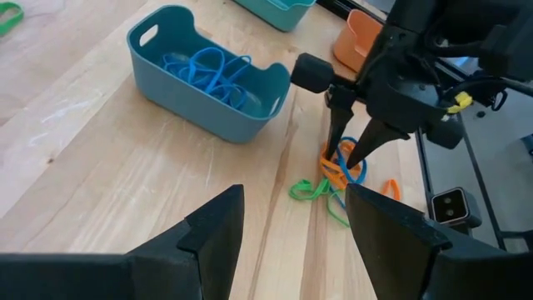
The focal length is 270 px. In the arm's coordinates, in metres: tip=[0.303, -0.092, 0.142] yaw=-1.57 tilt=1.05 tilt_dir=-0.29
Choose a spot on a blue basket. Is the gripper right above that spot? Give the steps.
Blue basket: pixel (236, 124)
Going straight down, the gripper lands at: (200, 274)
Gap right in the picture ≈ 0.004 m
Gap up in the picture ≈ 0.127 m
Picture right, in the arm's axes = (cos(yaw), sin(yaw)) = (cos(-1.57), sin(-1.57)) = (0.001, -1.000)
Picture up, in the arm's axes = (-sin(yaw), cos(yaw)) = (1.000, 0.001)
Move = gap right × picture right + gap up × picture up = 0.004 × (0.001, -1.000) + 0.127 × (1.000, 0.001) = (0.127, -0.004) m
Target = tip + move = (0.303, -0.092) + (0.127, -0.004) = (0.430, -0.096) m
Length of the move = √(0.127² + (-0.004)²) = 0.127 m
Lined up (within 0.02 m)? 0.127 ≥ 0.02, so no
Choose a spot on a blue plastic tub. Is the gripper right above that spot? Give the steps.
Blue plastic tub: pixel (281, 12)
Going straight down, the gripper lands at: (200, 274)
Gap right in the picture ≈ 0.060 m
Gap up in the picture ≈ 0.387 m
Picture right, in the arm's axes = (cos(yaw), sin(yaw)) = (cos(-1.57), sin(-1.57)) = (0.001, -1.000)
Picture up, in the arm's axes = (-sin(yaw), cos(yaw)) = (1.000, 0.001)
Move = gap right × picture right + gap up × picture up = 0.060 × (0.001, -1.000) + 0.387 × (1.000, 0.001) = (0.387, -0.060) m
Target = tip + move = (0.303, -0.092) + (0.387, -0.060) = (0.690, -0.152) m
Length of the move = √(0.387² + (-0.060)²) = 0.392 m
Lined up (within 0.02 m)? 0.392 ≥ 0.02, so no
